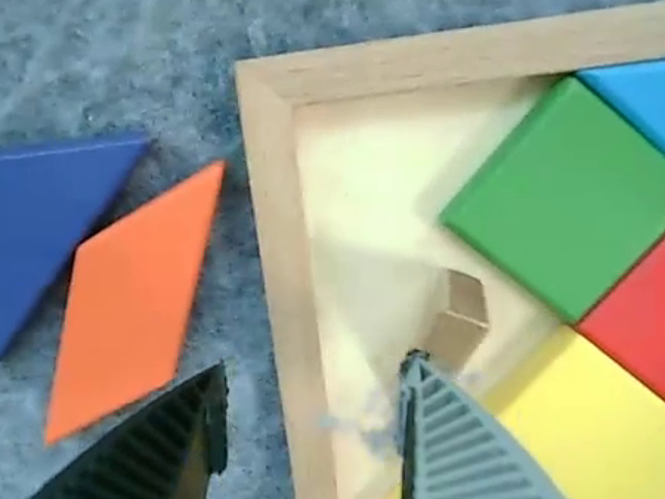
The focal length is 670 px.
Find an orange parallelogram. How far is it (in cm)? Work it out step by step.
Position in the image: (135, 301)
Endpoints: (70, 286), (188, 315)
Span in pixels = sqrt((188 - 70)^2 + (315 - 286)^2) = 122 px
Real span: about 2.5 cm
Distance from the camera = focal length * real span / span in pixels = 670 * 2.5 / 122 = 13.7 cm
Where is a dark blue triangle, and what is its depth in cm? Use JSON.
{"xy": [16, 233], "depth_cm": 13.4}
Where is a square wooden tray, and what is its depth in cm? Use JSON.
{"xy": [274, 270], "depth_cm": 13.7}
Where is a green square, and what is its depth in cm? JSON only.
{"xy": [569, 202], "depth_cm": 12.7}
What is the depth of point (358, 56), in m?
0.124
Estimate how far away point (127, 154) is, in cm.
12.8
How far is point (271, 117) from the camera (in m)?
0.128
